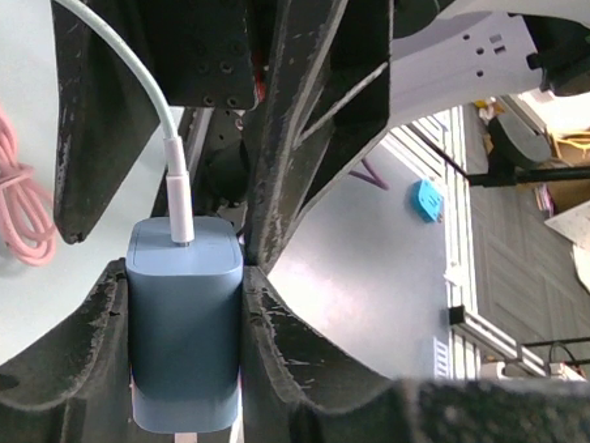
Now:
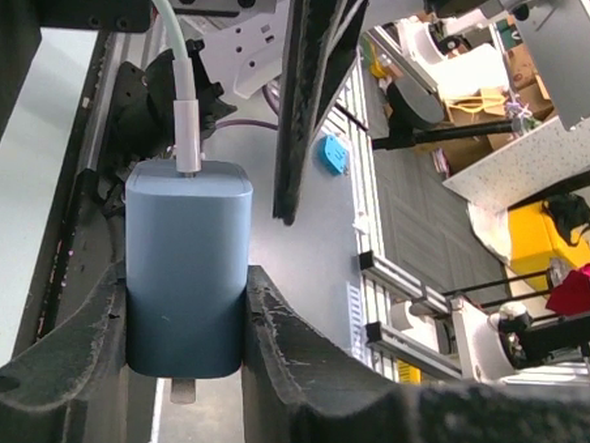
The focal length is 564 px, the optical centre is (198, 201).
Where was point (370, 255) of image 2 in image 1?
[461, 310]
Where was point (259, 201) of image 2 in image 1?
[346, 249]
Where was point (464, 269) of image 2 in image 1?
[564, 317]
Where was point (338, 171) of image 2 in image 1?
[431, 218]
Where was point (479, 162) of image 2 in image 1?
[589, 202]
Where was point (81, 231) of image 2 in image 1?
hidden
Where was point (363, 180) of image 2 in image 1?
[457, 228]
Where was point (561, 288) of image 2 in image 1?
out of view
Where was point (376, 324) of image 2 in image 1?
hidden
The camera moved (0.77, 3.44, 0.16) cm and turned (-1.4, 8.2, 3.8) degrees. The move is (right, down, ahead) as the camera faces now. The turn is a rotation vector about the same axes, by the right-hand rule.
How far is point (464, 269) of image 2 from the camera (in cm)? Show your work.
In image 1: (564, 317)
Lens distortion: small
With the camera's turn undone = (564, 317) rotated by (1.4, -8.2, -3.8) degrees = (463, 274)
Disparity in y = 274 − 269 = 5 px, too small to triangulate
Depth by eye ≈ 341.0 cm
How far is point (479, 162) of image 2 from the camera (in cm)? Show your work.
In image 1: (589, 202)
Lens distortion: small
With the camera's turn undone = (589, 202) rotated by (1.4, -8.2, -3.8) degrees = (479, 167)
Disparity in y = 167 − 162 = 5 px, too small to triangulate
Depth by eye ≈ 371.5 cm
